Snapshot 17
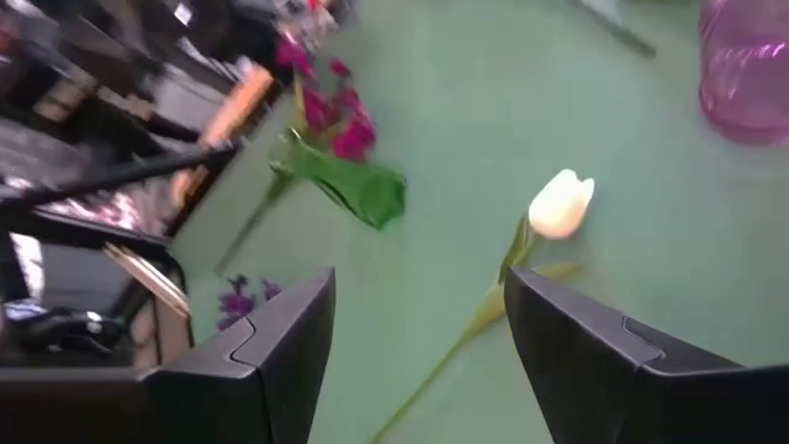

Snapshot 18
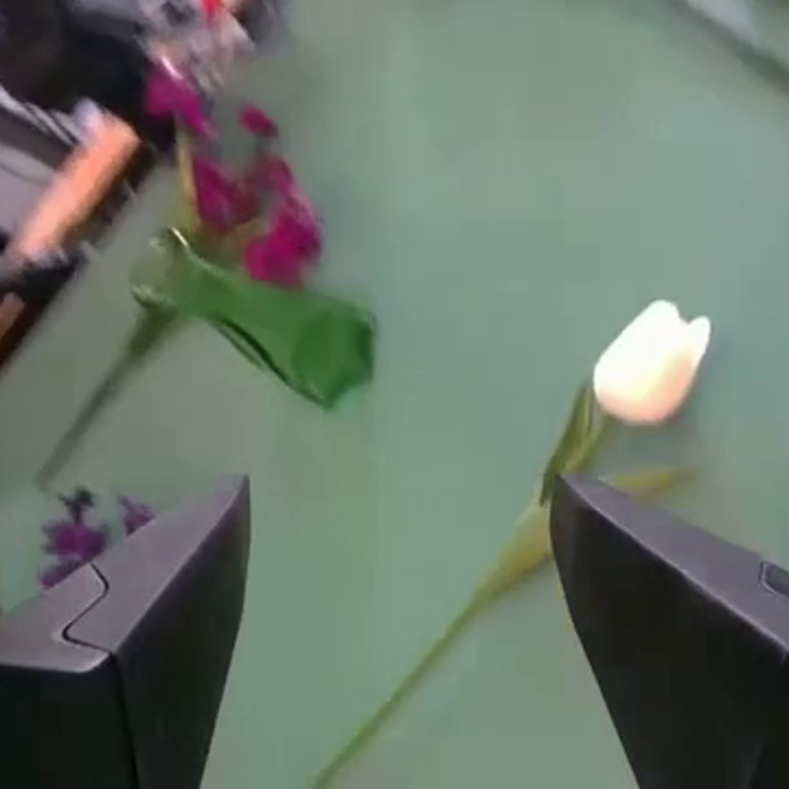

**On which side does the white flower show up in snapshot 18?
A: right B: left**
A

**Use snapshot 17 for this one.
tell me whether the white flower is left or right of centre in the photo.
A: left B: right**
B

